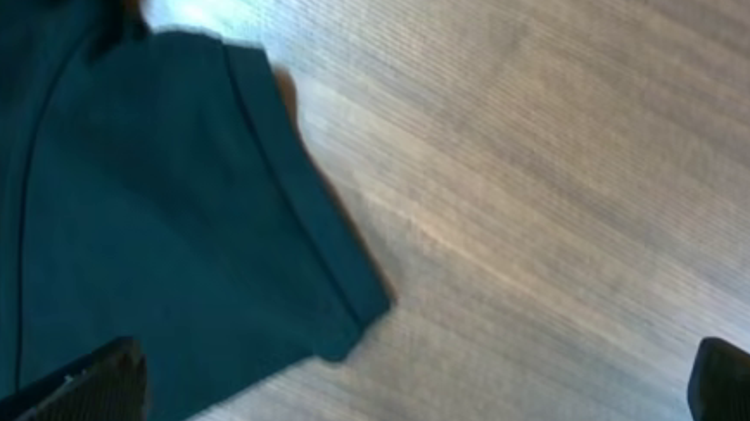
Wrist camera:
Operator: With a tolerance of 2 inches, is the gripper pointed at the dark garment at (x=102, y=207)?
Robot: No.
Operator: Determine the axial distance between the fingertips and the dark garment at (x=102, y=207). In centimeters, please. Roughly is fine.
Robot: Roughly 11 centimeters.
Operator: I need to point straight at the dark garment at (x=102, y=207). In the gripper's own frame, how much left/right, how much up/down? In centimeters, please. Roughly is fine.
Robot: Left by 12 centimeters, then down by 3 centimeters.
